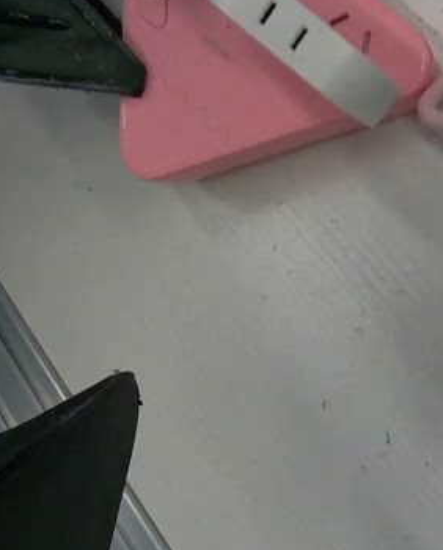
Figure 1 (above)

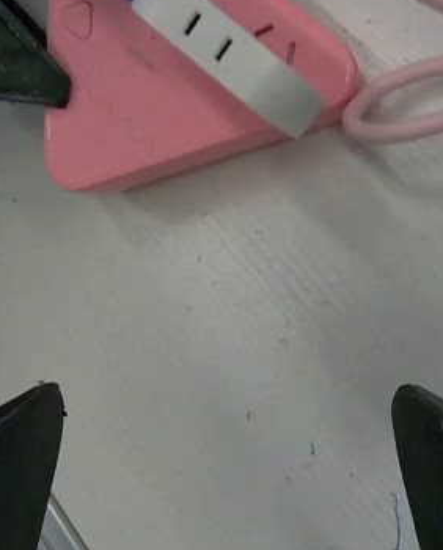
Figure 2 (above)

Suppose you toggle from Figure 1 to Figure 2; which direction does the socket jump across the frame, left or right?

Left

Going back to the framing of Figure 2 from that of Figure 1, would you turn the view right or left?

Right

